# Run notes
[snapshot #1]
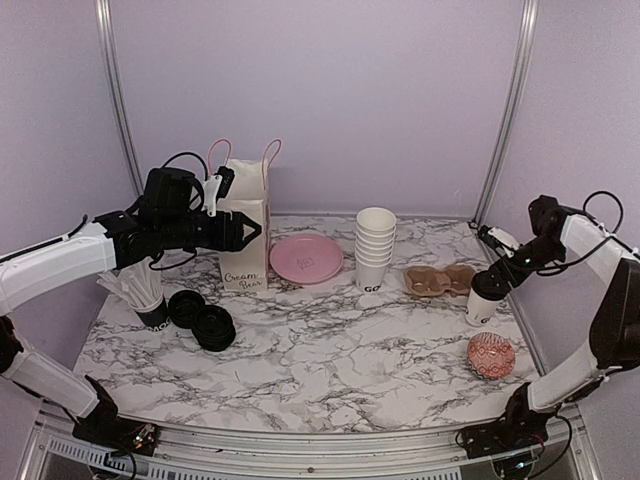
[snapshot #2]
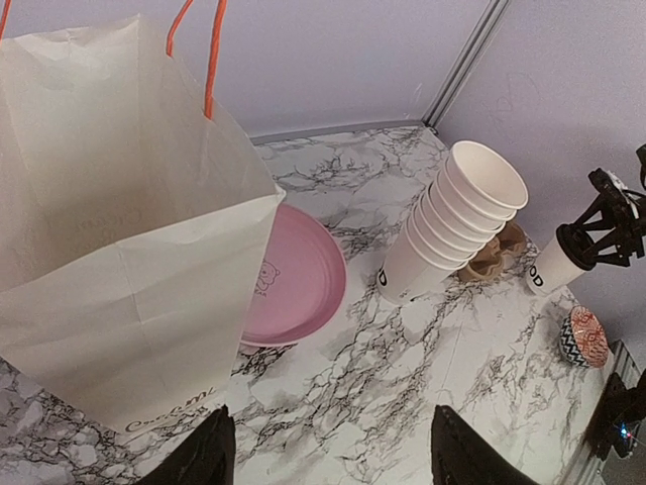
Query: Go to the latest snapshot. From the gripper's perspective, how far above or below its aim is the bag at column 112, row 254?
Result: That's 5.1 centimetres up, gripper frame.
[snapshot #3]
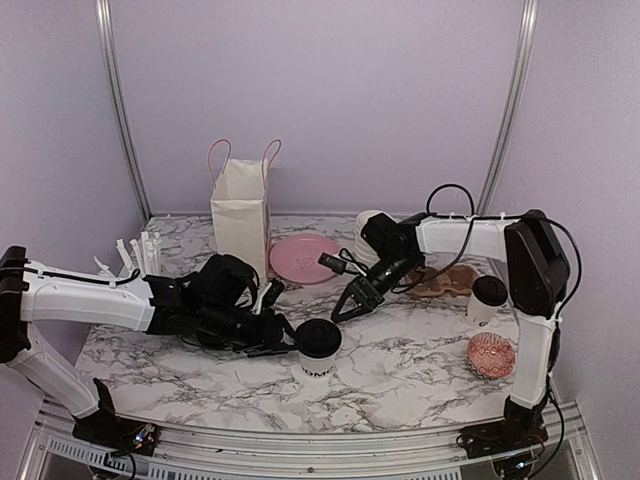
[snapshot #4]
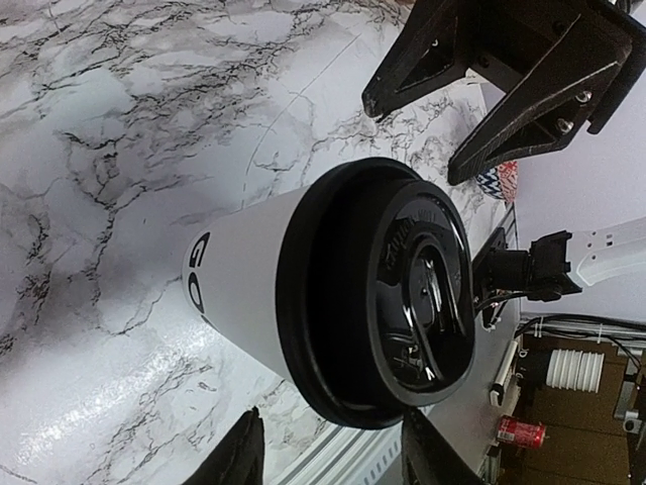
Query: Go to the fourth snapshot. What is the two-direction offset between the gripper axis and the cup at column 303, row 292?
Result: That's 0.7 centimetres left and 4.4 centimetres up.
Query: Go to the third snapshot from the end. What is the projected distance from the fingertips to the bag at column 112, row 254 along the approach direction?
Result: Approx. 1.3 centimetres.
